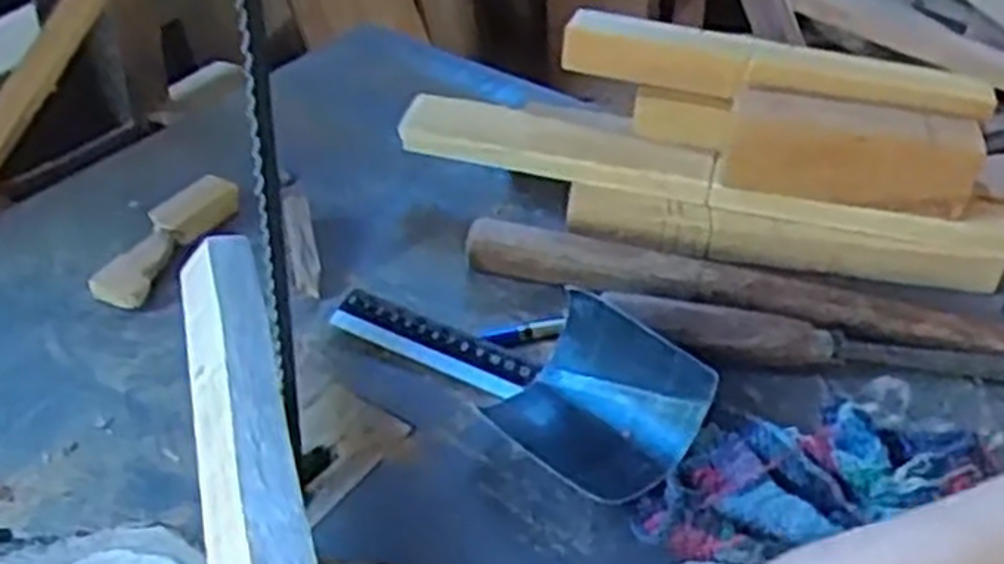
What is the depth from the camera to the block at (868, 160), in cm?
69.4
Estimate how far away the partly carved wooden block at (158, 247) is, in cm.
69.3
